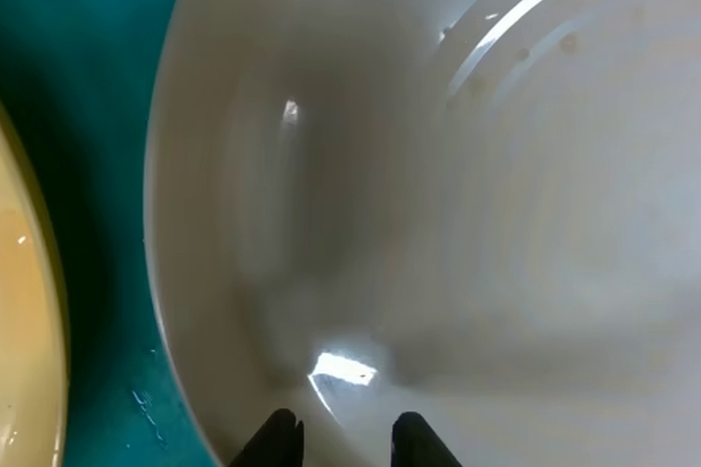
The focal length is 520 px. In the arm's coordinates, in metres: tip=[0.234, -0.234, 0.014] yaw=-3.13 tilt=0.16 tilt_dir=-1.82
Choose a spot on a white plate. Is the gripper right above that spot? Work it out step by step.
White plate: at (497, 182)
Where the gripper would land: (340, 392)
Error right in the image ≈ 0.031 m
Error up in the image ≈ 0.045 m
Image right, in the arm's axes = (cos(yaw), sin(yaw)) = (cos(-3.13), sin(-3.13)) = (-1.000, -0.012)
Image up, in the arm's axes = (-sin(yaw), cos(yaw)) = (0.012, -1.000)
Move = error right × image right + error up × image up = 0.031 × (-1.000, -0.012) + 0.045 × (0.012, -1.000) = (-0.030, -0.045) m
New position = tip + move = (0.234, -0.234) + (-0.030, -0.045) = (0.204, -0.279) m
Length of the move = √((-0.030)² + (-0.045)²) = 0.054 m
Lined up (within 0.02 m)? 0.054 ≥ 0.02, so no
